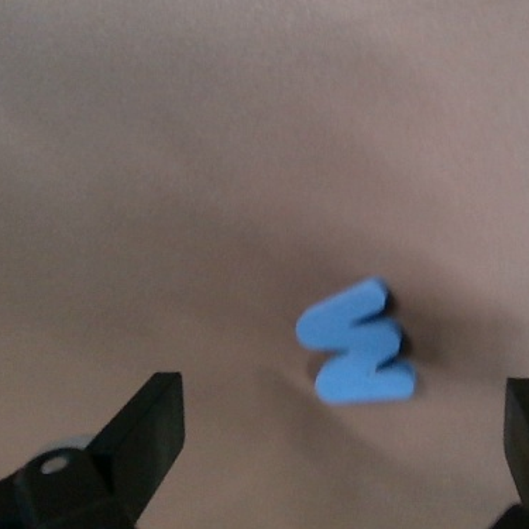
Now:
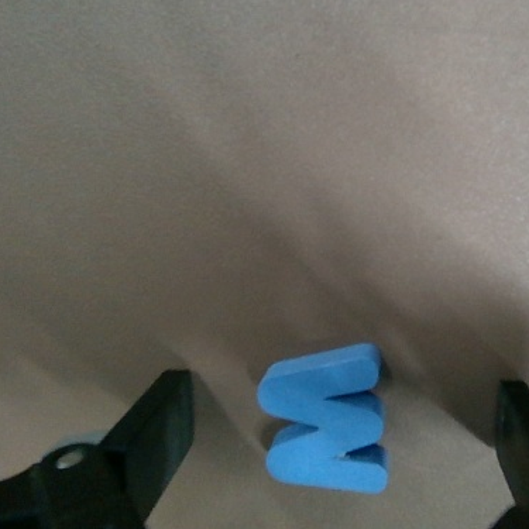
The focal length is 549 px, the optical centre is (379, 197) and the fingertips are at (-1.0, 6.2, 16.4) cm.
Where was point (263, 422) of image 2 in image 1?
[306, 358]
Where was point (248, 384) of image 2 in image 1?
[289, 330]
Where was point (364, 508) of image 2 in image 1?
[400, 414]
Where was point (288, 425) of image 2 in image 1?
[326, 354]
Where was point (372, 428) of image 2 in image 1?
[391, 342]
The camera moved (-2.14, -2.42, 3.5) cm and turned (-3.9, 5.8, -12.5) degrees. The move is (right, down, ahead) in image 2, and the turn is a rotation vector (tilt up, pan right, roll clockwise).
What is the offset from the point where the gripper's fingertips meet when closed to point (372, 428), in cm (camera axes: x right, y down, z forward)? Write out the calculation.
Same point in image 1: (391, 342)
Lens distortion: small
With the camera's turn undone = (391, 342) rotated by (3.9, -5.8, 12.5) degrees = (309, 297)
Shift in y = 297 - 428 = -131 px
Pixels from centre = 297 - 197 = 100 px
Depth = (focal length * move down - pixels from centre * move ahead) / shift = (549 * (-2.42) - 100 * 3.5) / (-131) = (-1328.58 - 350) / (-131) = -1678.58 / (-131) = 12.8 cm
Right of the camera = (x - centre x) * depth / focal length = (372 - 379) * 12.8 / 549 = -0.2 cm
Down from the camera = (y - centre y) * depth / focal length = (428 - 197) * 12.8 / 549 = 5.4 cm
From the fingertips = (right, down, depth) - fingertips = (-0.2, 5.4, 12.8) - (-1.0, 6.2, 16.4) = (0.8, -0.8, -3.6) cm
Would closing now pinch that exact spot? maybe
